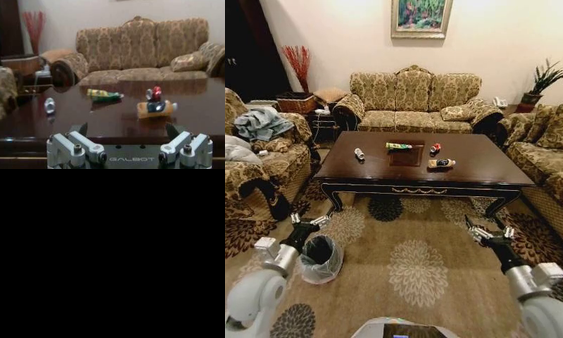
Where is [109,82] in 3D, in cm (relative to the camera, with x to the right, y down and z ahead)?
(-3.0, -2.0, 198.0)

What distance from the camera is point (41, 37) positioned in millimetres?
3051

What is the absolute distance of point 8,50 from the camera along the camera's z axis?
9.207 feet

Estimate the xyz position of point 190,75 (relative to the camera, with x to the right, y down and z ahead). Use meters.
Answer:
(0.902, -0.083, 1.859)

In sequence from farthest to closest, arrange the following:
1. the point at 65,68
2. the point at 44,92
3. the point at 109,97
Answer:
the point at 65,68, the point at 44,92, the point at 109,97

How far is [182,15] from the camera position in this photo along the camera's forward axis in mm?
2591

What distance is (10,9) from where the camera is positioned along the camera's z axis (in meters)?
2.848

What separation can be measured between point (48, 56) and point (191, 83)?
2.075 m

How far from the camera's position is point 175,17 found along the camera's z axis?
8.573 ft

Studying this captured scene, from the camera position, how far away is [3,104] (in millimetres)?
1594

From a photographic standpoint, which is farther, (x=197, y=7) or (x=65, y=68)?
(x=197, y=7)

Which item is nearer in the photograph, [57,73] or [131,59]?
[57,73]

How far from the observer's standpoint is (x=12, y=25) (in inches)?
113.15

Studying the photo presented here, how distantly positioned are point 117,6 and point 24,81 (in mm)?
1683

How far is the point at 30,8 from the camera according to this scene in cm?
299.6

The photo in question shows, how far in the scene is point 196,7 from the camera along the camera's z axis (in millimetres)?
2539

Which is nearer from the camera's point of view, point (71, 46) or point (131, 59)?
point (131, 59)

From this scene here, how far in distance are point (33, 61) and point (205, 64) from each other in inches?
91.60

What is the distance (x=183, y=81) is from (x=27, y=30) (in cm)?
260.7

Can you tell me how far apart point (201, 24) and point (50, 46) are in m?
2.555

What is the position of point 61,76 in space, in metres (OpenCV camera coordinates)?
(-0.651, -0.075, 2.121)

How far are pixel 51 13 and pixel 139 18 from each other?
1586 mm

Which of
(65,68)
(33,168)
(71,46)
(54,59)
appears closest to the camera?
(33,168)
